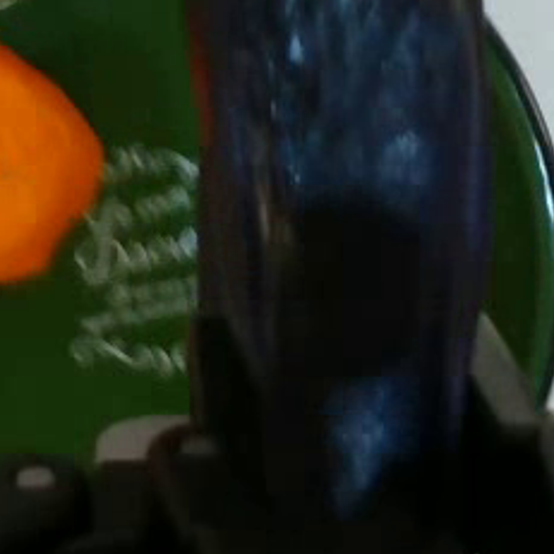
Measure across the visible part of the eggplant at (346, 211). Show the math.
True span ≈ 3.0 cm
Edge pixels: (200, 215), (487, 208)
Span in pixels = √((487 - 200)² + (215 - 208)²) = 287 px
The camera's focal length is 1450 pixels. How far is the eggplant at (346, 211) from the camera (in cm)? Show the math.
Depth = focal length × true span / span in pixels = 1450 × 3.0 / 287 = 15.2 cm
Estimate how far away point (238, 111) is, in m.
0.150
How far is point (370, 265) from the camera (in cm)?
14.8
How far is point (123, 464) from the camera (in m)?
0.147
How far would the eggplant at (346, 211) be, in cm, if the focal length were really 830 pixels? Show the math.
Depth = focal length × true span / span in pixels = 830 × 3.0 / 287 = 8.7 cm
